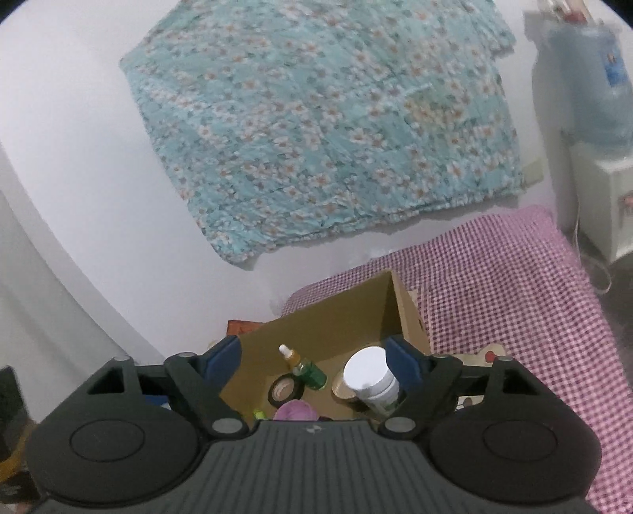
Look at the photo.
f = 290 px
Estimate, in the real 3D scene, the distance from pixel <407, 119> to the tape roll at <286, 390>. Somewhere around 77.8 cm.
Compared to the tape roll at <286, 390>, how much farther from the lens is pixel <365, 85>? Pixel <365, 85> is farther by 28.8 cm.
Distance of the checked cloth at <514, 285> relative to the white-lidded jar at <370, 378>? The distance is about 24.7 cm.
The green dropper bottle at <307, 368> closer than 58 cm to the lens? Write 1 for yes and 0 for no. 1
Let me know the depth of the checked cloth at <514, 285>. I'd say 32.9 cm.
Q: distance between the floral cloth at <325, 119> and the green dropper bottle at <307, 368>? The distance is about 73.1 cm.
Distance, the open cardboard box at <340, 312> to pixel <161, 315>? ~72.2 cm
Which would the camera see as farther away: pixel <161, 315> or the white-lidded jar at <370, 378>? Pixel <161, 315>, I'd say.
